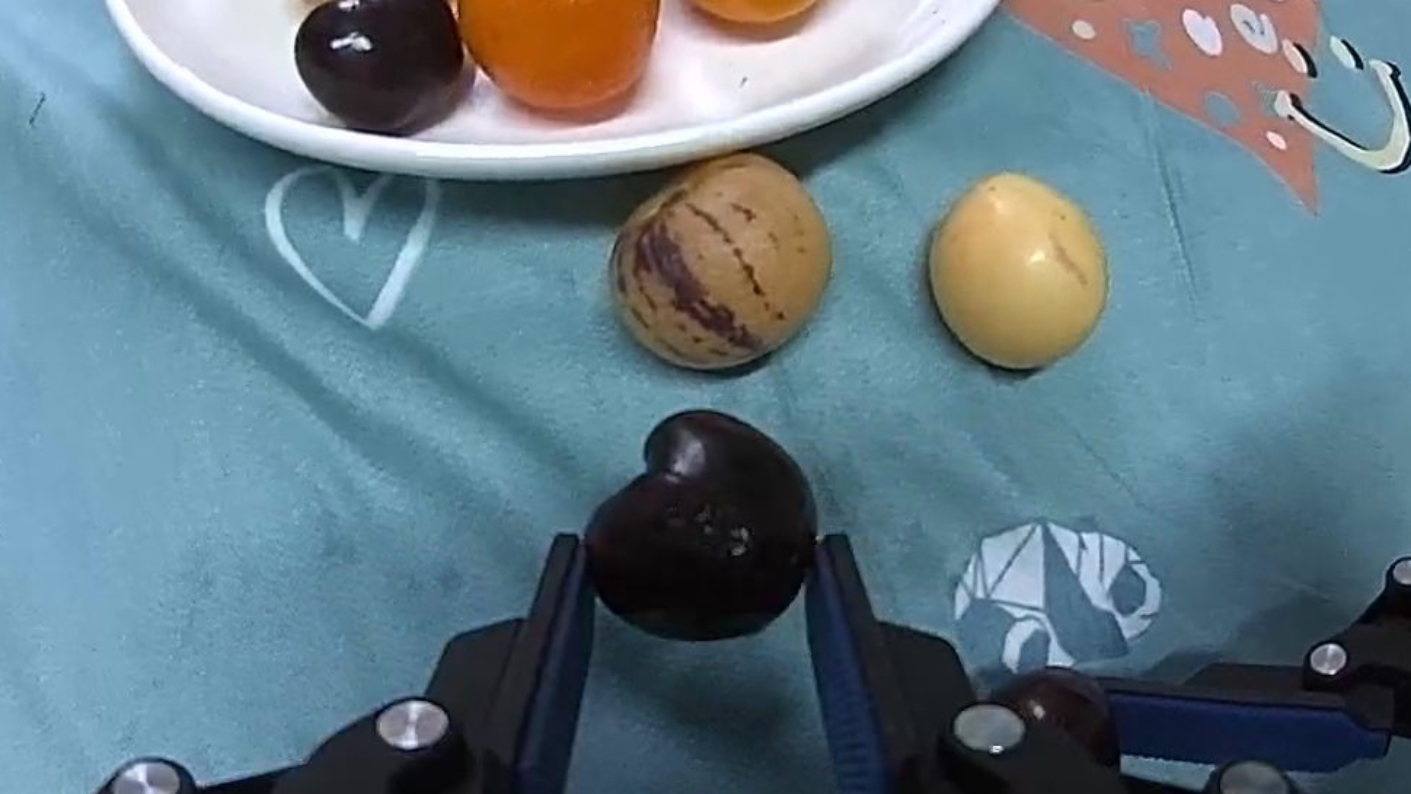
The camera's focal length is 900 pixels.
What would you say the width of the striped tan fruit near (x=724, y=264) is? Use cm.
About 4 centimeters.
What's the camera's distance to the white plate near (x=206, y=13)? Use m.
It's 0.19 meters away.
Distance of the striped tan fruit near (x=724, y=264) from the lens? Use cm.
It's 15 centimeters away.
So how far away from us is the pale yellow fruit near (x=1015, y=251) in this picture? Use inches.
The camera is 6 inches from the pale yellow fruit near (x=1015, y=251).
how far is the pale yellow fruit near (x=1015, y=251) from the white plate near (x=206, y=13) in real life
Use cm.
My estimate is 19 centimeters.
